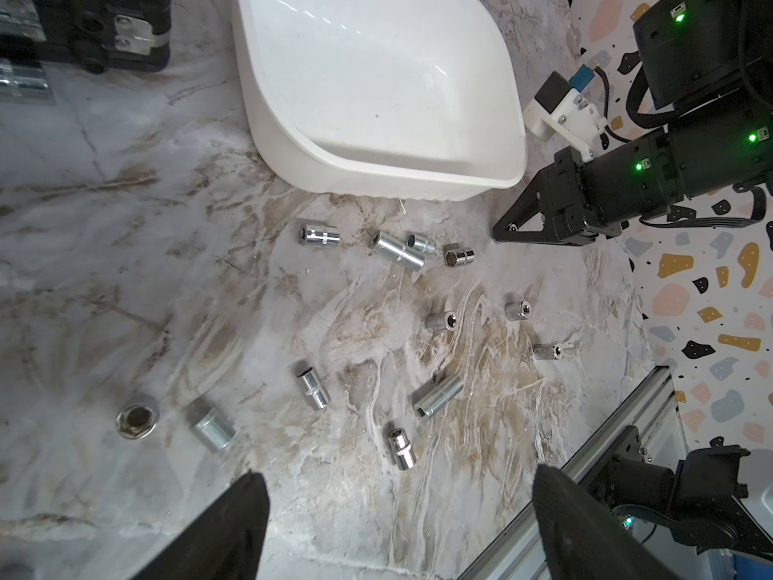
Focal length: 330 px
(1) For avoiding the long socket at 450,387, which lateral direction is correct for the gripper?
Solution: left
(2) To line the gripper up with the small silver socket at 518,311 along the image's horizontal axis, should it move left or right?
Solution: right
